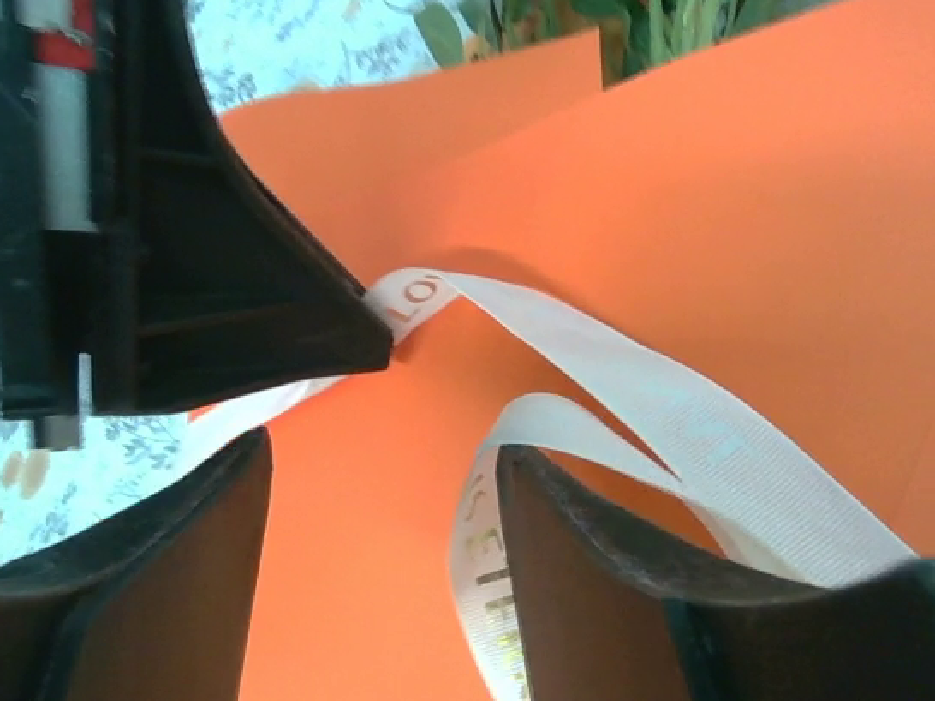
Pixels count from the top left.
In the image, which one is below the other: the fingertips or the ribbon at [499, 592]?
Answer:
The ribbon at [499, 592].
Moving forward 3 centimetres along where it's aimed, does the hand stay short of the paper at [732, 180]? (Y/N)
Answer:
Y.
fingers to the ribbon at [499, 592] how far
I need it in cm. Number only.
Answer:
4.6
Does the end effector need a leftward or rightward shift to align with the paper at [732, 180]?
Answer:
right
